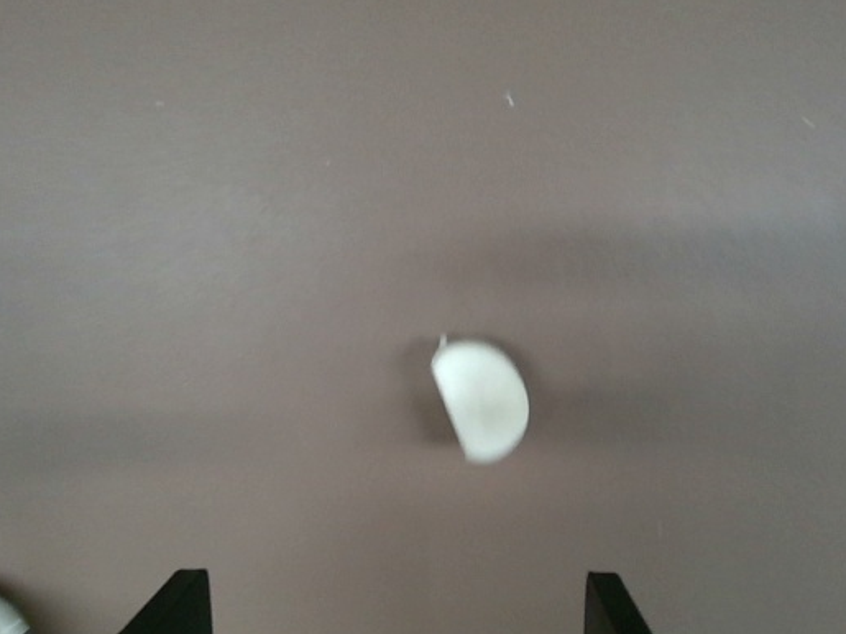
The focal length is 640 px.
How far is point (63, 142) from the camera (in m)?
0.324
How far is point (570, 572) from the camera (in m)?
0.383
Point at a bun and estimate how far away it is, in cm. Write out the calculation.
Pixel: (480, 398)
Endpoints: (460, 339), (508, 454)
Size in the image = √((508 − 460)² + (454 − 339)²) = 125 px
True size ≈ 6.8 cm
Depth = focal length × true size / size in the image = 640 × 6.8 / 125 = 34.8 cm
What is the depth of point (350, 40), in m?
0.322
